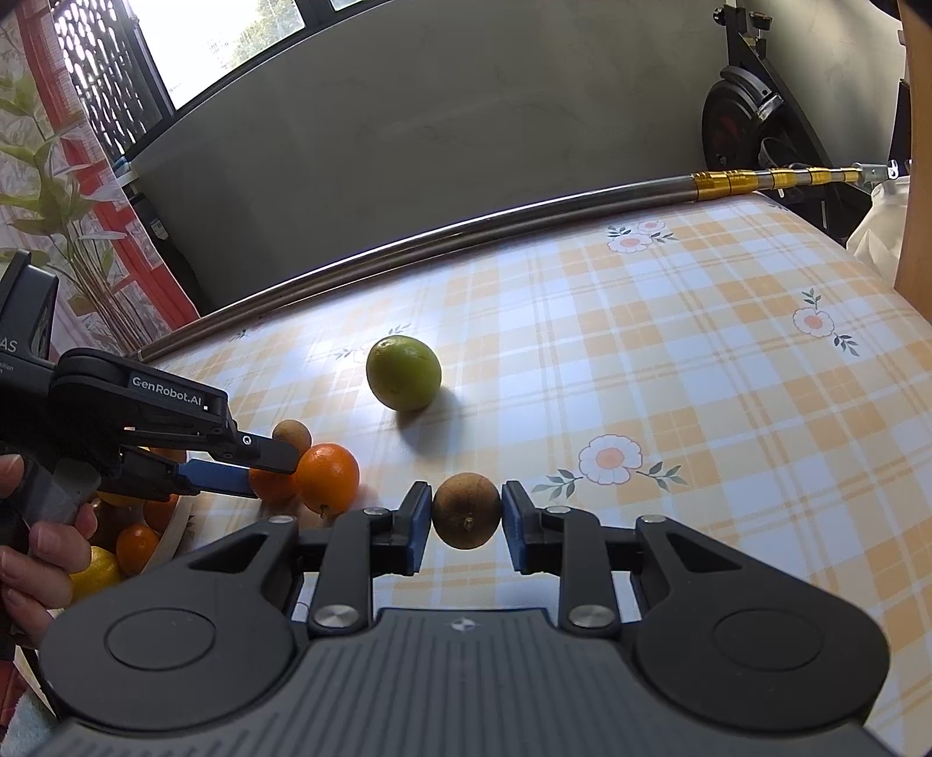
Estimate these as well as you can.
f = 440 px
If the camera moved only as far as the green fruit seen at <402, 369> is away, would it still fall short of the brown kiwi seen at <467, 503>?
No.
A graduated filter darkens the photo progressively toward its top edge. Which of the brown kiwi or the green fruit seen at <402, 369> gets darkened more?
The green fruit.
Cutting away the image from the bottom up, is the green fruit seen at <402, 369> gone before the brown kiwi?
No.
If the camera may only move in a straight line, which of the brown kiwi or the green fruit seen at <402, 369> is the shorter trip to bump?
The brown kiwi.
